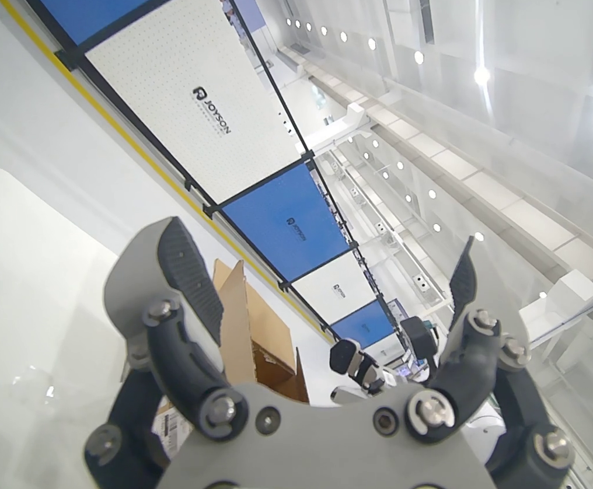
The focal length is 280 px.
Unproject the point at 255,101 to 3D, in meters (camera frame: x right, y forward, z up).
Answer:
(-0.336, 2.240, 1.172)

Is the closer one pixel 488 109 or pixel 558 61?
pixel 558 61

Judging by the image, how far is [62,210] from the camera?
1325 mm

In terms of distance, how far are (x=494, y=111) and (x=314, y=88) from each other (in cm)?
631.1

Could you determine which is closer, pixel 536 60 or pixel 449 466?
pixel 449 466

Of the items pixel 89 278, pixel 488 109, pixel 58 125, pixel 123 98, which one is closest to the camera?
pixel 89 278

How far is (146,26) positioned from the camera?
180.0 cm

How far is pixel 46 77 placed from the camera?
160.2cm

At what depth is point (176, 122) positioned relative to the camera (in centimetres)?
224.6

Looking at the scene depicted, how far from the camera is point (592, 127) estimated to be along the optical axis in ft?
13.953

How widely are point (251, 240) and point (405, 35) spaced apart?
7132 mm

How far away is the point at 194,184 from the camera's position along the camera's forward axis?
8.644ft

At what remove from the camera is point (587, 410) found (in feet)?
20.691

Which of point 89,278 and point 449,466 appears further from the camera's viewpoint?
point 89,278

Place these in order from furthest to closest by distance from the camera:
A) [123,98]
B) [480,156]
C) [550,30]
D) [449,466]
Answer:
[480,156], [550,30], [123,98], [449,466]

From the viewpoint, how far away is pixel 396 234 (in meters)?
9.006

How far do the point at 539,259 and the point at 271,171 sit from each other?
7130 millimetres

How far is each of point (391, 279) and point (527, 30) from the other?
6.779m

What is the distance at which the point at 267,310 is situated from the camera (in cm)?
66.9

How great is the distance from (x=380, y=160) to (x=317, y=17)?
564.8cm

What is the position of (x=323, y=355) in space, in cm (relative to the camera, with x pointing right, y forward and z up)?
(37.6, 396.8, -155.5)

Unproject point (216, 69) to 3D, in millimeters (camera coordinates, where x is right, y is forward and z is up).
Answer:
(-606, 2043, 1313)

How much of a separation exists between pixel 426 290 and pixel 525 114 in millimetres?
5219
